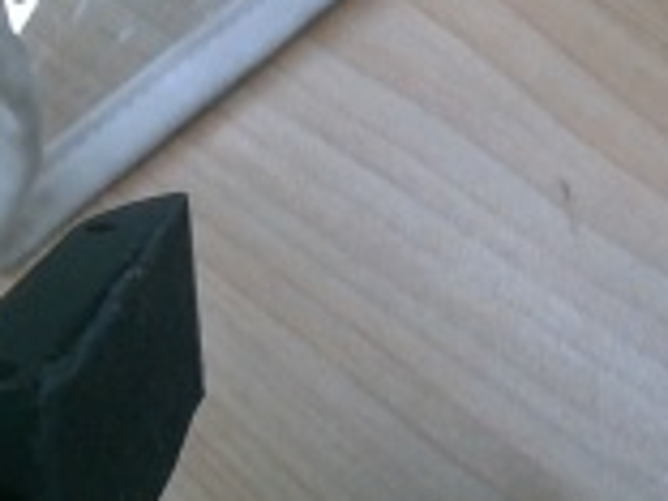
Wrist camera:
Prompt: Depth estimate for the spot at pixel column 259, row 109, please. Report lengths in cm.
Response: 15.7 centimeters.

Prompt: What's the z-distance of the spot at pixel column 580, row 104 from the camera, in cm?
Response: 16.1 centimeters.

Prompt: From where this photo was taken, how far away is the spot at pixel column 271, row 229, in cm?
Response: 14.8 centimeters.

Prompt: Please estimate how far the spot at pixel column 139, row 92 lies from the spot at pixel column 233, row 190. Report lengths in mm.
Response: 21 millimeters.

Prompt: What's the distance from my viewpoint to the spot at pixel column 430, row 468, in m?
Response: 0.135 meters.

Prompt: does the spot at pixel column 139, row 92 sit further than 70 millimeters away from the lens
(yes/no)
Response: Yes.

